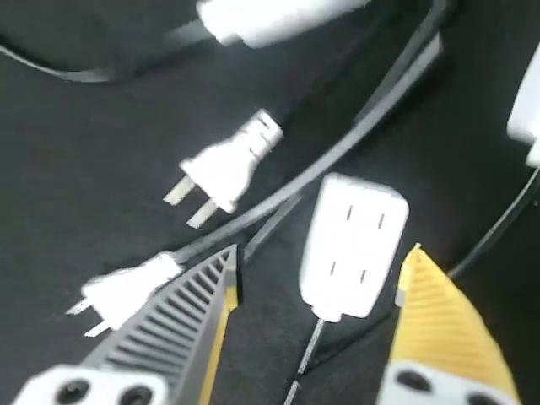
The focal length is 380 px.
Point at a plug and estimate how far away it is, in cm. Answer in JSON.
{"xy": [222, 169], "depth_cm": 14.4}
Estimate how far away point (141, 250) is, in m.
0.165
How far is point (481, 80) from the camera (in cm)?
14.0
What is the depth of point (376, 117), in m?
0.139
